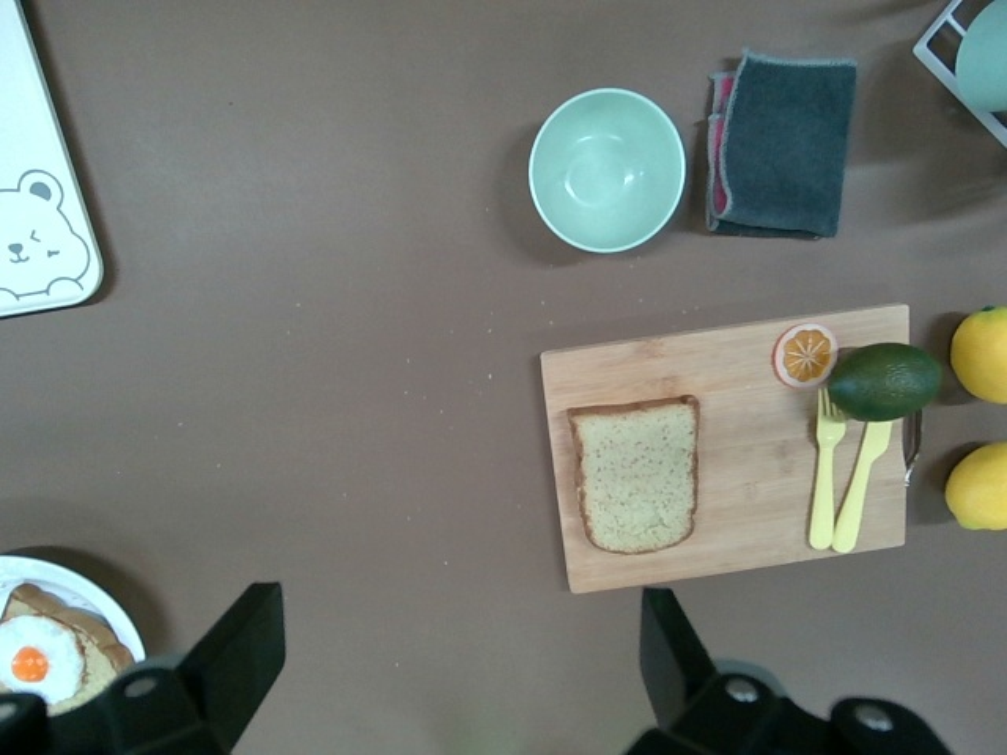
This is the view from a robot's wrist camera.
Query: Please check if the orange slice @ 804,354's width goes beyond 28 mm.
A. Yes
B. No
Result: A
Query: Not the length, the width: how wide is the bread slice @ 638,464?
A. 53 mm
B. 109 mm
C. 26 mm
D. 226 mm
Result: B
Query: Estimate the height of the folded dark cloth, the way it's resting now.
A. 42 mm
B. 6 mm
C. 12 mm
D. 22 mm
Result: A
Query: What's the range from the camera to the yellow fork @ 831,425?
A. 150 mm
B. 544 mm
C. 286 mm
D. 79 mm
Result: B
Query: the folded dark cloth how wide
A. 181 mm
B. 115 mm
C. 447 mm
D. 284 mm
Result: B
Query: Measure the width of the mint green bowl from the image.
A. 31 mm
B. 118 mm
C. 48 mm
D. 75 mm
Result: B
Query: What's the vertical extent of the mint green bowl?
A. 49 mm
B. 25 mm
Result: A
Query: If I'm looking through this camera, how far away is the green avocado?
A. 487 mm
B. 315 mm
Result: A
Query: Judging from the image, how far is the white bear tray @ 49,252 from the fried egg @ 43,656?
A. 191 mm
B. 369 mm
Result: B
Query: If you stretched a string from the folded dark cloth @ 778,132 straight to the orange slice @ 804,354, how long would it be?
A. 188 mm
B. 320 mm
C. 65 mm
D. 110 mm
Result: A
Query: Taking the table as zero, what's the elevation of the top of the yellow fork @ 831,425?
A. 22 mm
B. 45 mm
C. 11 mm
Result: A
